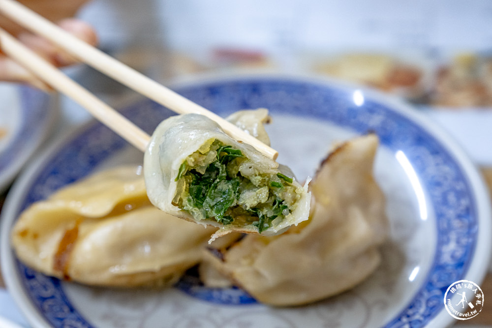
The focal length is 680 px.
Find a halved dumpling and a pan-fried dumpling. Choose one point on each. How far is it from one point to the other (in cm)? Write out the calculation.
Halved dumpling: at (220, 180), depth: about 20.3 cm
Pan-fried dumpling: at (107, 234), depth: about 27.2 cm
Difference in the image plane: about 5.3 cm
Depth difference = 27.2 - 20.3 = 6.9 cm
Distance = sqrt(difference in the image plane^2 + depth difference^2) = sqrt(5.3^2 + 6.9^2) = 8.7 cm
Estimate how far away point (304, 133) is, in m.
0.337
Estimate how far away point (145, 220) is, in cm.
27.4
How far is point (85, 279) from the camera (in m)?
0.266
